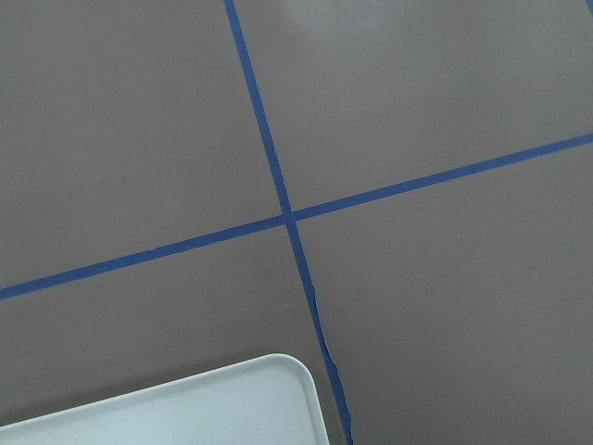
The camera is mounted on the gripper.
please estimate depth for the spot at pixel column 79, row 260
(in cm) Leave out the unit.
40.1
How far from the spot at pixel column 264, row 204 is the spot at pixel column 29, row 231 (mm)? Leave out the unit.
221
